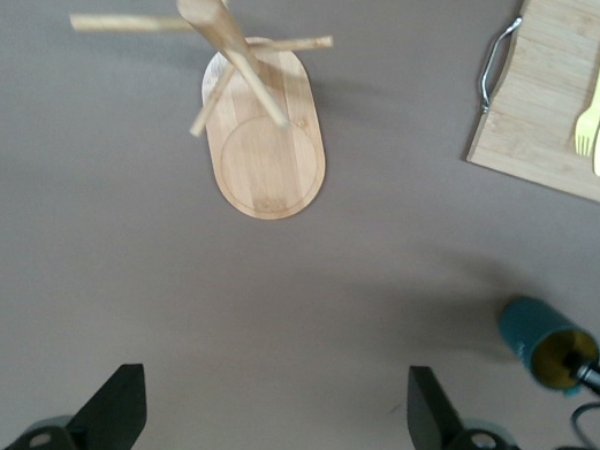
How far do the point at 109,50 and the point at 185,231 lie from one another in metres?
0.237

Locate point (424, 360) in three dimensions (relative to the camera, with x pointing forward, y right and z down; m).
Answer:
(0.620, 0.173, 0.189)

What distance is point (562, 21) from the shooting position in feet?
1.683

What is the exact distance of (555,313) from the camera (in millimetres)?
543

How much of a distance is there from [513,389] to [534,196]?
279 millimetres

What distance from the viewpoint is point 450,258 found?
1.933 feet

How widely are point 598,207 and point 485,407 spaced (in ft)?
1.042

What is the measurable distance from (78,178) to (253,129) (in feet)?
0.758

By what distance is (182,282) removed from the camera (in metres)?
0.592

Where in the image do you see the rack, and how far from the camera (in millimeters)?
[266, 144], 546 millimeters

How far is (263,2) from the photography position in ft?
1.713

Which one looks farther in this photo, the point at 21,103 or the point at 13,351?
the point at 13,351

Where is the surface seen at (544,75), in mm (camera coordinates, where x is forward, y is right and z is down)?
(526, 292, -179)

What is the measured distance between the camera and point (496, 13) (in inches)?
20.71

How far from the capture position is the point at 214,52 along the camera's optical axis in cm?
53.4

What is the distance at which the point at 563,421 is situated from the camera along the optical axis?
0.643m
